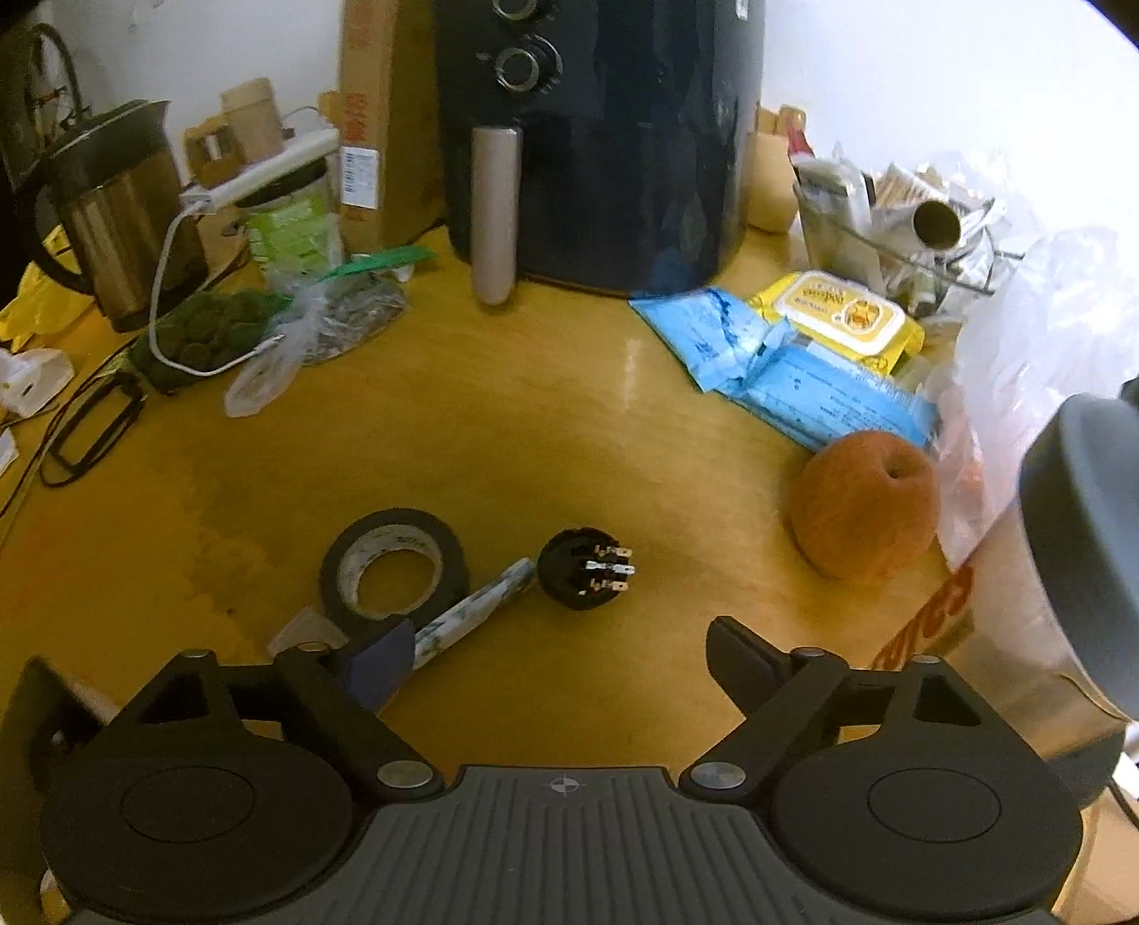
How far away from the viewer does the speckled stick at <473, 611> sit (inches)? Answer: Around 9.1 in.
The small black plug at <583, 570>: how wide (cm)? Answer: Around 4.1 cm.
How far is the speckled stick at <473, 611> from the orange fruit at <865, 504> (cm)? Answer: Around 18.4 cm.
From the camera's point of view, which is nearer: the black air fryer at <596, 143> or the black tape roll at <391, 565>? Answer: The black tape roll.
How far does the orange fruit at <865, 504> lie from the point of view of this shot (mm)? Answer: Around 215 mm.
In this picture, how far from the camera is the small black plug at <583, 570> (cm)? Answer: Around 24.0 cm.
